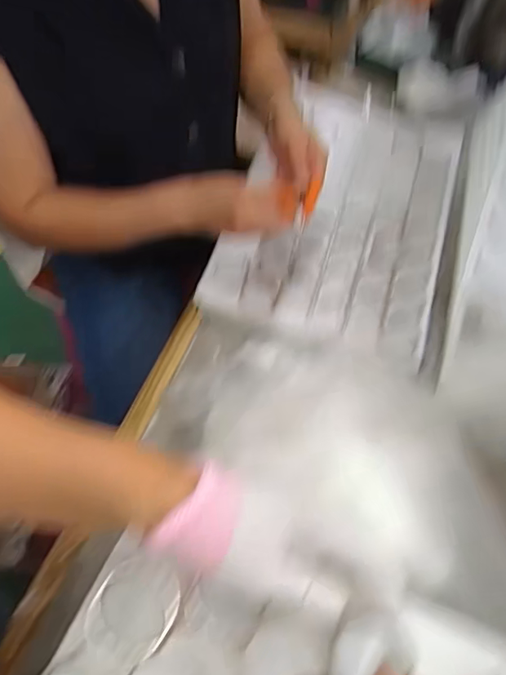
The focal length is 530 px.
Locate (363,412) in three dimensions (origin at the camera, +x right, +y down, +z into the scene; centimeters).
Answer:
(12.6, 8.5, 60.2)

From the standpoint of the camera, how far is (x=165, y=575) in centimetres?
33.1

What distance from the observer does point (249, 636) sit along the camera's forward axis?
1.052ft

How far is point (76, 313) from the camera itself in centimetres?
91.3

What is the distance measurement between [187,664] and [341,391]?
0.335 metres

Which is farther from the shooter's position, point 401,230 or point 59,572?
point 401,230

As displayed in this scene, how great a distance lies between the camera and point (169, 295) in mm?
857

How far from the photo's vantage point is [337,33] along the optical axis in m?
1.200

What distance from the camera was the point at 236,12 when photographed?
66.2cm

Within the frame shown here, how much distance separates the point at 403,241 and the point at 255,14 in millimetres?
417

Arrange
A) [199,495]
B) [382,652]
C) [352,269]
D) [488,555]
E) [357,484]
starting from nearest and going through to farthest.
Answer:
1. [199,495]
2. [382,652]
3. [357,484]
4. [488,555]
5. [352,269]

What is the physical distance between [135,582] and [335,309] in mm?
462

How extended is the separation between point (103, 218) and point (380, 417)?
416mm

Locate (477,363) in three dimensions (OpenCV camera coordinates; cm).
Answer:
(24.4, 2.8, 57.8)

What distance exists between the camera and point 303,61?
1295 mm

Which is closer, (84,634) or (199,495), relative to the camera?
(199,495)

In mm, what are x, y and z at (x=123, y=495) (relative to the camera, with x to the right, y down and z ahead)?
(-68, 83, 279)

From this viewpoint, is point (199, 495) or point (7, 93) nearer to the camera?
point (199, 495)

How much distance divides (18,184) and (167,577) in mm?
529

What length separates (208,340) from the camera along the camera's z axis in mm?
734

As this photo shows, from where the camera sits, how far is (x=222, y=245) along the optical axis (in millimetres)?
691

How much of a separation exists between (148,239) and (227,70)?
30.1 centimetres

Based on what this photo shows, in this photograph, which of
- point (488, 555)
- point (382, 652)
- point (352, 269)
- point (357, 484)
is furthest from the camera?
point (352, 269)
